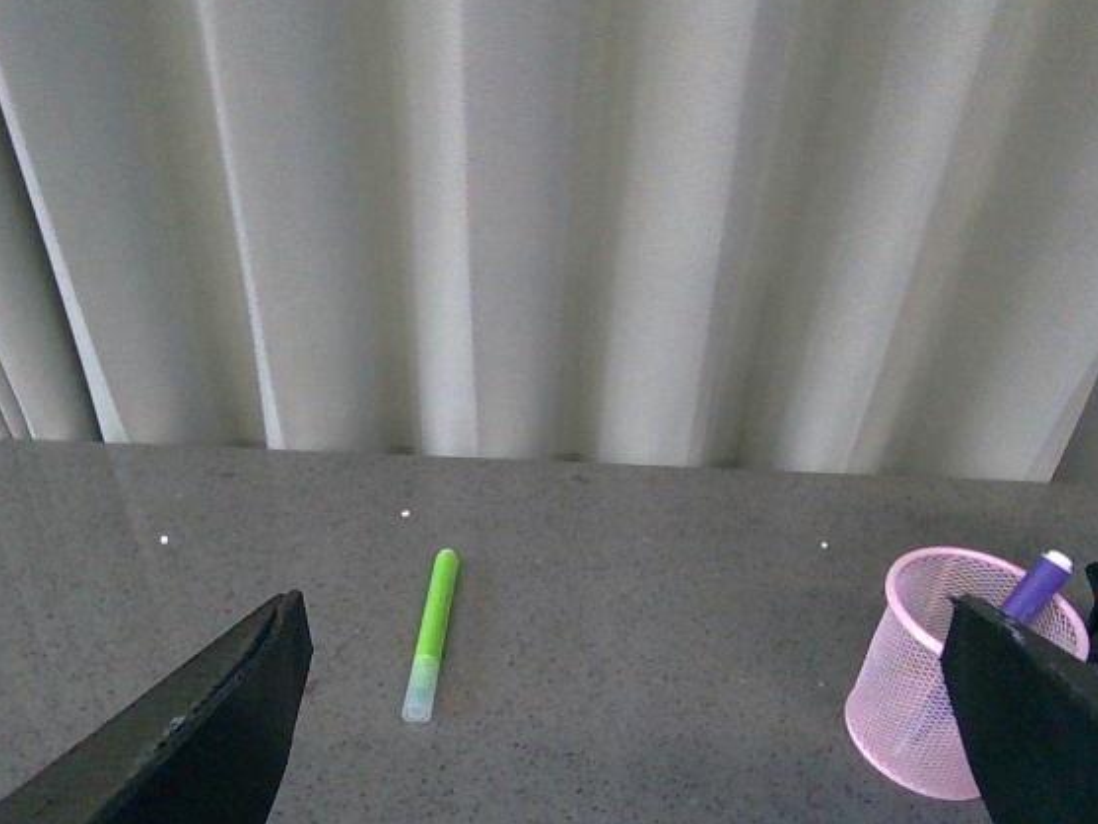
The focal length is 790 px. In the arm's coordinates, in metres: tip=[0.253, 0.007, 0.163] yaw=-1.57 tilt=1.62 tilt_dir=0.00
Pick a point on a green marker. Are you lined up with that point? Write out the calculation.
Green marker: pixel (418, 704)
Where the gripper would land if lowered straight down: below the picture
Gap right in the picture ≈ -0.071 m
Gap up in the picture ≈ 0.238 m
Picture right, in the arm's axes = (cos(yaw), sin(yaw)) = (cos(-1.57), sin(-1.57)) = (0.001, -1.000)
Picture up, in the arm's axes = (-sin(yaw), cos(yaw)) = (1.000, 0.001)
Move = gap right × picture right + gap up × picture up = -0.071 × (0.001, -1.000) + 0.238 × (1.000, 0.001) = (0.238, 0.071) m
Goal = tip + move = (0.253, 0.007) + (0.238, 0.071) = (0.491, 0.078) m
Length of the move = √(0.238² + 0.071²) = 0.248 m
Lined up (within 0.02 m)? 0.248 ≥ 0.02, so no
